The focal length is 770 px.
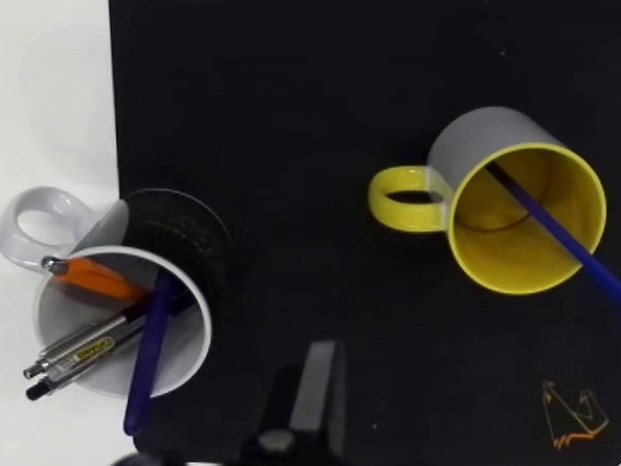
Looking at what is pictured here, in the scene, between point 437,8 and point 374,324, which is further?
point 374,324

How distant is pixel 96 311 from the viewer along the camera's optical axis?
0.419 m

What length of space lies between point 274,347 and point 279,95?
16.6 centimetres

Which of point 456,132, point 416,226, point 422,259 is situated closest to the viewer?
point 416,226

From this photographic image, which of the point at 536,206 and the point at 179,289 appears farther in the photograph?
the point at 179,289

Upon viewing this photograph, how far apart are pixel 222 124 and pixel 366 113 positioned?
0.276 ft

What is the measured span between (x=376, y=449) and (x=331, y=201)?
0.621 feet

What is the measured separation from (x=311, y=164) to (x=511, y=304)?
0.529ft

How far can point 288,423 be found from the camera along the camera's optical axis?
12.1 cm

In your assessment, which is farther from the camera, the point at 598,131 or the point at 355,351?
the point at 355,351

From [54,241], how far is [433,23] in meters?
0.249

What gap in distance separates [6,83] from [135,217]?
113 millimetres

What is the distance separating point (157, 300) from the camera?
1.395 feet

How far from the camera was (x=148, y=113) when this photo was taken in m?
0.459

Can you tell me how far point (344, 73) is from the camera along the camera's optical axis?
1.458 ft

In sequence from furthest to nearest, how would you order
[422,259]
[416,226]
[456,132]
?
[422,259]
[456,132]
[416,226]

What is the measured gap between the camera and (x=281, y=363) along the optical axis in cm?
51.4

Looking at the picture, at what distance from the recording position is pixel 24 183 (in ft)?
1.579

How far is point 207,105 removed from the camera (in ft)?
1.495

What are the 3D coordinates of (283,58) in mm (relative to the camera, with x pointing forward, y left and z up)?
(443, 14, 99)

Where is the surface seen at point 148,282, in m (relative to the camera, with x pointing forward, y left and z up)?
(0.444, 0.091, -0.029)

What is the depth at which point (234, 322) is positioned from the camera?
504mm

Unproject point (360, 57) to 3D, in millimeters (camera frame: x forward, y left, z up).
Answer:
(440, -30, 100)
